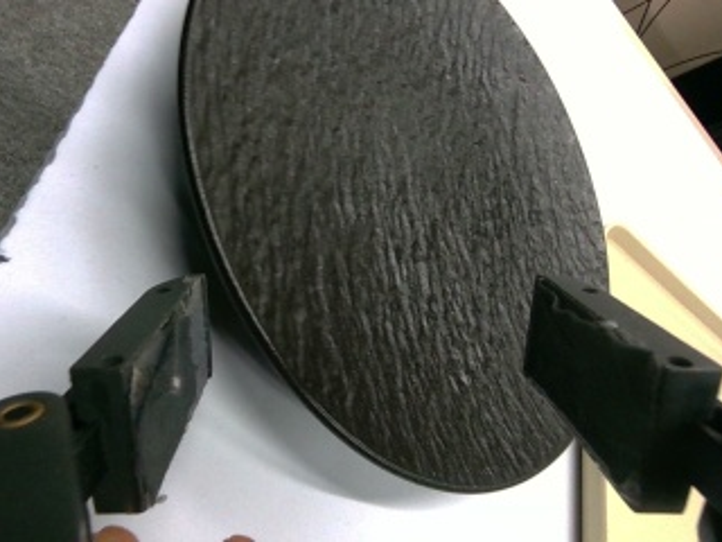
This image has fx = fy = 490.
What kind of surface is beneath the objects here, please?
A plain white surface
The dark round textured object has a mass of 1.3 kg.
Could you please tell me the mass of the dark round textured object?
The dark round textured object has a mass of 1.3 kg.
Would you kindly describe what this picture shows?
A dark, round, textured plate-like object lies between two black gripper fingers, with a cream tray at the right and a grey patch in the upper left corner.
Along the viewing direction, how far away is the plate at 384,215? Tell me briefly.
I'd say 16.8 cm.
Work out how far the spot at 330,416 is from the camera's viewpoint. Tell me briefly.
The depth is 12.8 cm.
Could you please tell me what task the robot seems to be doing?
It seems to be picking up or placing a round, flat object with its gripper.
